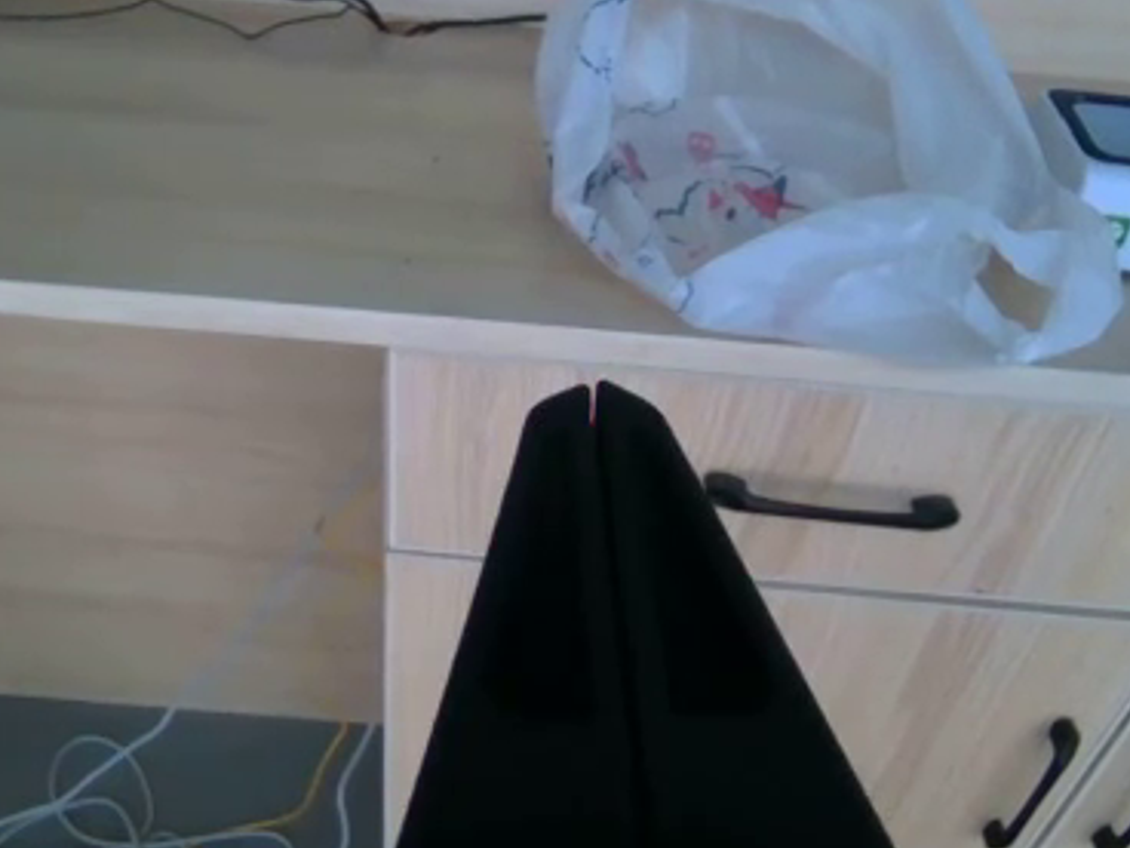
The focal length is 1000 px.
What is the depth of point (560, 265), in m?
0.51
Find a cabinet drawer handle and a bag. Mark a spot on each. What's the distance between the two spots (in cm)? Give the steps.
Cabinet drawer handle: at (1002, 834), depth ≈ 67.2 cm
Bag: at (799, 167), depth ≈ 61.2 cm
Difference across the image ≈ 46.0 cm
Depth difference = 67.2 − 61.2 = 6.0 cm
Total distance = √(difference across the image² + depth difference²) = √(46.0² + 6.0²) = 46.4 cm
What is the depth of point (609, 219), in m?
0.48
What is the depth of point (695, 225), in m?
0.53
